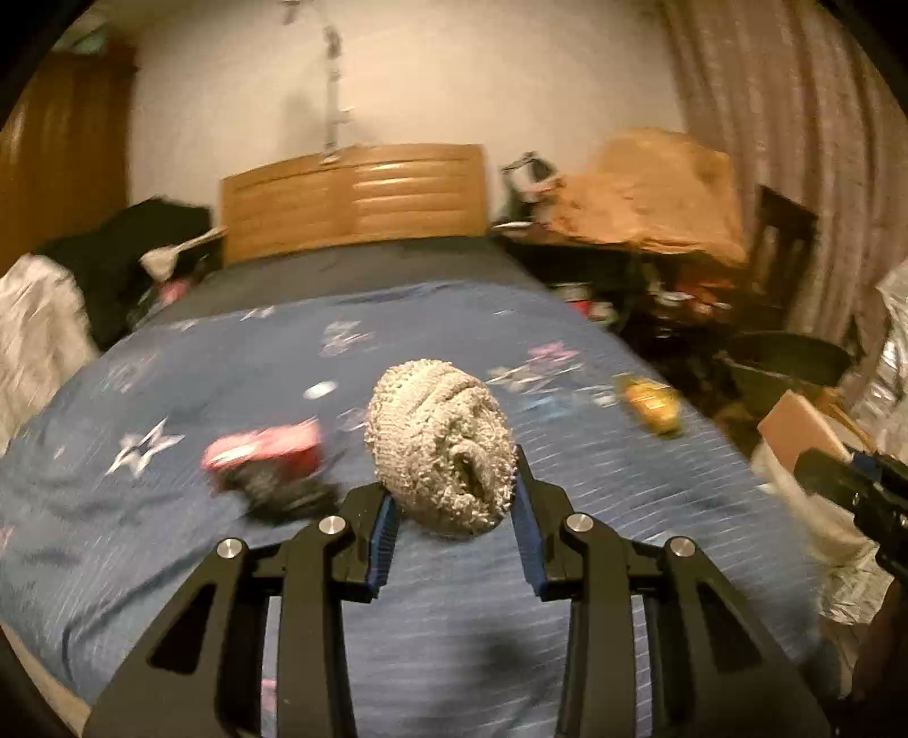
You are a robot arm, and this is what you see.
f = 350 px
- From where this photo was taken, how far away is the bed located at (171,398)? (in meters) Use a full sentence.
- The bed located at (171,398) appears at a camera distance of 0.473 meters.
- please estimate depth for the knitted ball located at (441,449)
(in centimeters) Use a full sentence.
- The z-distance from the camera to the knitted ball located at (441,449) is 8.6 centimeters.
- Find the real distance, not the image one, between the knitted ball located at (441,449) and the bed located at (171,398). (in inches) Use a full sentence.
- The estimated distance from the bed located at (171,398) to the knitted ball located at (441,449) is 25.4 inches.
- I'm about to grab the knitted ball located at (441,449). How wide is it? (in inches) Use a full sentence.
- Width-wise, the knitted ball located at (441,449) comes in at 1.6 inches.
